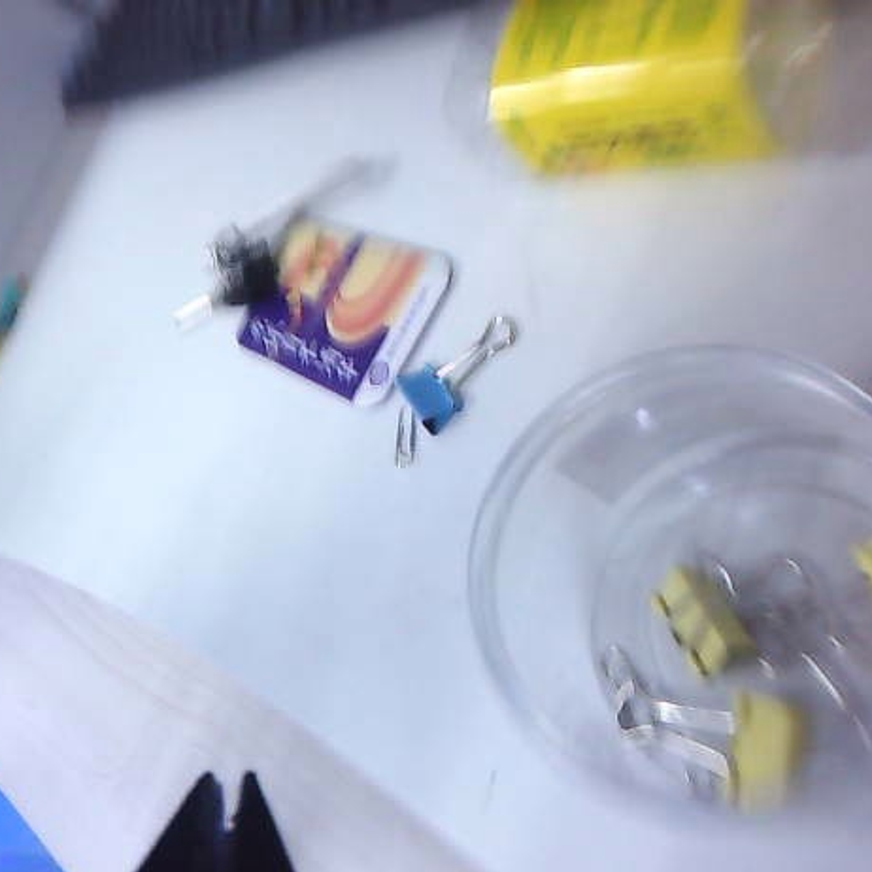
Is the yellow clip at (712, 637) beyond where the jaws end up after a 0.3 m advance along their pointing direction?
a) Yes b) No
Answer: b
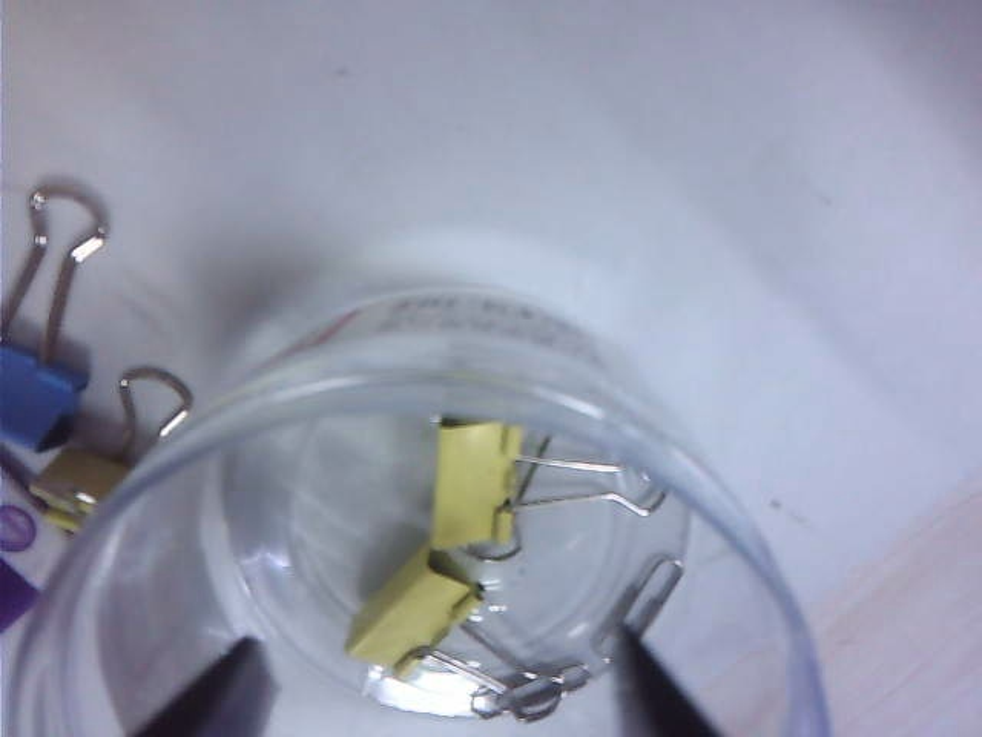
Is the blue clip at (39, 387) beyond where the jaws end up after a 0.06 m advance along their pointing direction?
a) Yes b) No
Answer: b
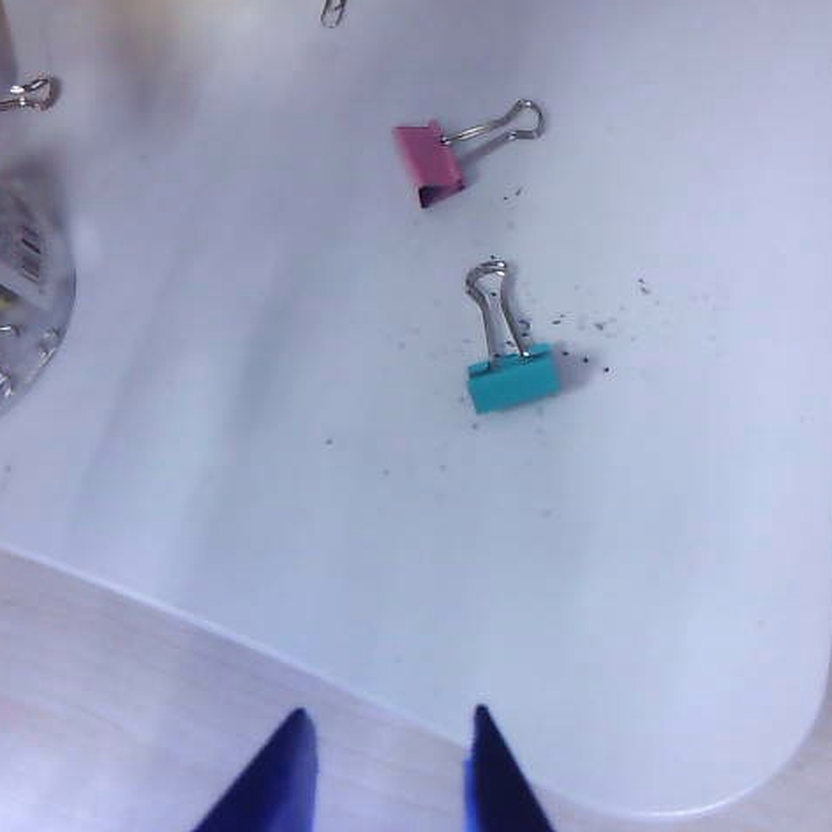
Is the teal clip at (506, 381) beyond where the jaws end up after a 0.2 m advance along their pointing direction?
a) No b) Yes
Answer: a
